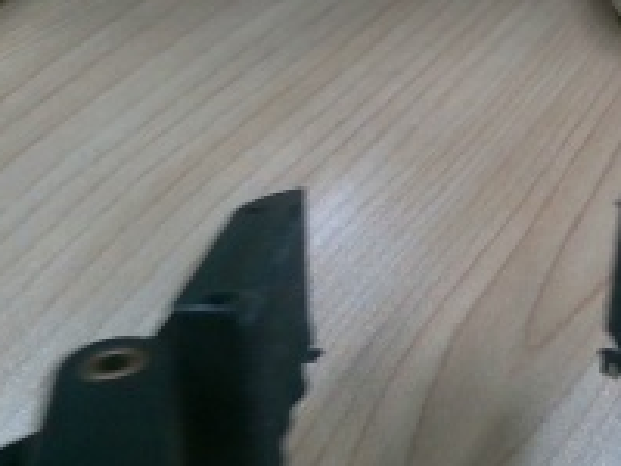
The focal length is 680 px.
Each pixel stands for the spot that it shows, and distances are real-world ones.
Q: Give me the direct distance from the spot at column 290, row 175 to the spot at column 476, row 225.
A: around 41 millimeters
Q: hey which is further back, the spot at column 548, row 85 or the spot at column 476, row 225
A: the spot at column 548, row 85
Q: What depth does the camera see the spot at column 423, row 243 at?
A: around 138 millimeters
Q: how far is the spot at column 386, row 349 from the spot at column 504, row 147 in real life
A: around 59 millimeters
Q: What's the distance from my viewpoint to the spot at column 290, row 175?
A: around 148 millimeters
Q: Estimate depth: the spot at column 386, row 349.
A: around 125 millimeters
